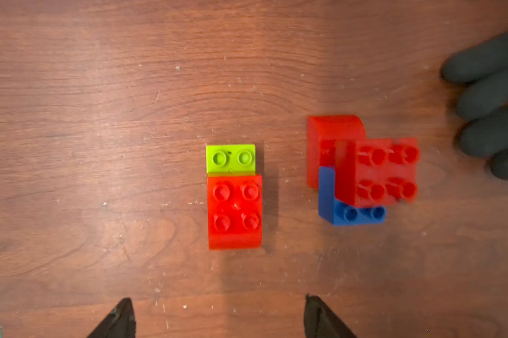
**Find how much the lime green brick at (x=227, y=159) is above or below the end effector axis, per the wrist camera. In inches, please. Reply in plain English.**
In the wrist view, the vertical jog that puts the tool tip in line with the lime green brick at (x=227, y=159) is 1.2in up.

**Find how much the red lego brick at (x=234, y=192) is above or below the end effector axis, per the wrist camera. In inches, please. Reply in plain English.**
In the wrist view, the vertical jog that puts the tool tip in line with the red lego brick at (x=234, y=192) is 0.7in up.

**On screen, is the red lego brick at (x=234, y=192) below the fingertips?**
No.

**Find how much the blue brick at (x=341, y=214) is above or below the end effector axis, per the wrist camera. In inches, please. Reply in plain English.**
In the wrist view, the vertical jog that puts the tool tip in line with the blue brick at (x=341, y=214) is 0.4in up.

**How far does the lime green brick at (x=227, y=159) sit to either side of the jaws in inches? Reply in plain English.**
In the left-right direction, the lime green brick at (x=227, y=159) is displaced from the claw by 0.1in right.

